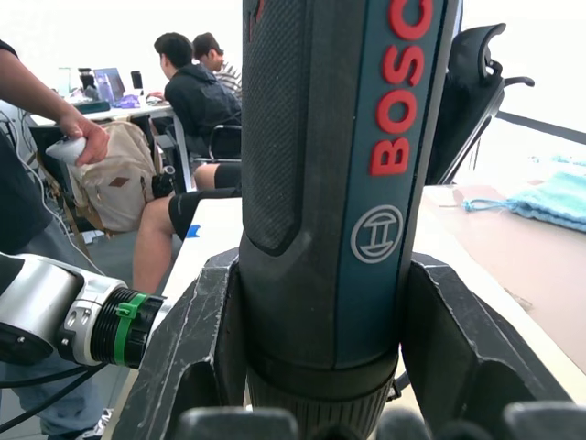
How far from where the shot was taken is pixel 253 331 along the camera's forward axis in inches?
3.08

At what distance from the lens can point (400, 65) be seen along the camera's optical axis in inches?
2.18

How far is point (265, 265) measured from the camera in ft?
0.224

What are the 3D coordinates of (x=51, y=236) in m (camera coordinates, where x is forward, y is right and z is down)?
(0.715, -0.480, 0.038)

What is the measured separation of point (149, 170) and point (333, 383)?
4.364 ft

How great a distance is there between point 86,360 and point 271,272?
27.3 centimetres

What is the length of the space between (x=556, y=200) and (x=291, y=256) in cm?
69.3

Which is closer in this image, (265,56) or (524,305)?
(265,56)

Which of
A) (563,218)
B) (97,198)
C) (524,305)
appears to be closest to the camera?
(524,305)

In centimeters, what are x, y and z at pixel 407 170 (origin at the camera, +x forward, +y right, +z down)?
(6.2, 2.0, -0.8)

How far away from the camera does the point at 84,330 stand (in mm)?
264

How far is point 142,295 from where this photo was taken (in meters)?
0.283

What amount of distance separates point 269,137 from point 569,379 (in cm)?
36.8

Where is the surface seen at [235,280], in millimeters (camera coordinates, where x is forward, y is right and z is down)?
(77, -12, 13)

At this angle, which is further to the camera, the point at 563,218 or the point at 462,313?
the point at 563,218

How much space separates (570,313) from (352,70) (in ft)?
1.475

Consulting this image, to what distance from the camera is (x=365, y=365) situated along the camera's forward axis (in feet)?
0.245

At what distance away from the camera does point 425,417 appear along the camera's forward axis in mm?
72

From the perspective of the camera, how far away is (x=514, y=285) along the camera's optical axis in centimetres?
42.2

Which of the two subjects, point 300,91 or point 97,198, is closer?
point 300,91

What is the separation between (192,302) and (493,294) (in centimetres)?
42.2

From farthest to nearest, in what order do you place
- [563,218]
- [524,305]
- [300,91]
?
[563,218] → [524,305] → [300,91]

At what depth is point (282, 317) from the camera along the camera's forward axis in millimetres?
70
